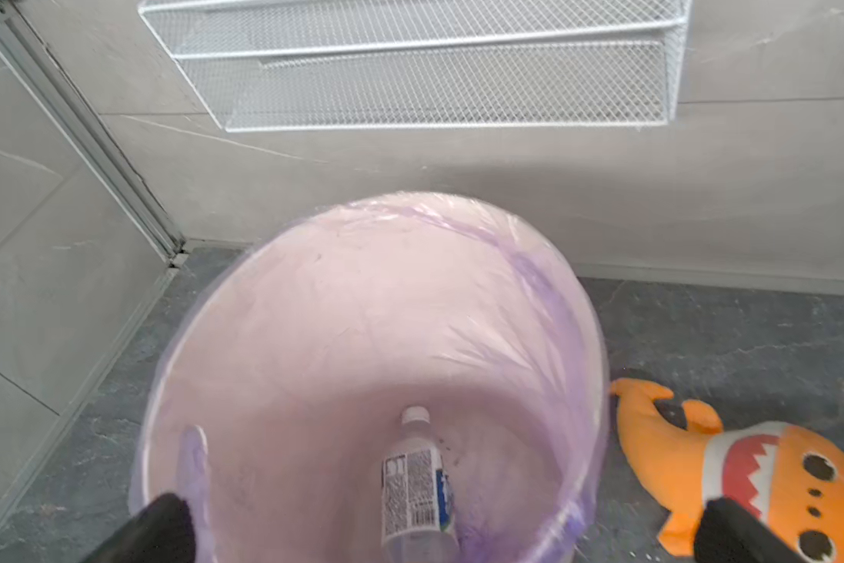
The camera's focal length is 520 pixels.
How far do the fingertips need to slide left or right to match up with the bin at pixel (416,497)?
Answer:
2.3 centimeters to the left
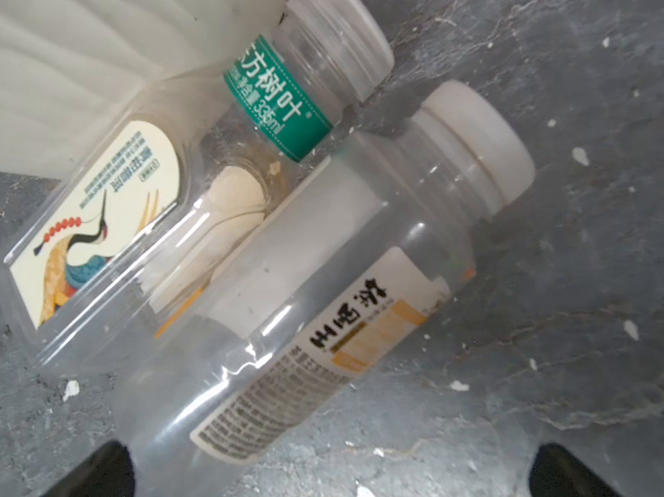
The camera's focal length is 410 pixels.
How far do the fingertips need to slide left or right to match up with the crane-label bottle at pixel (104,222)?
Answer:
7.3 centimeters to the left
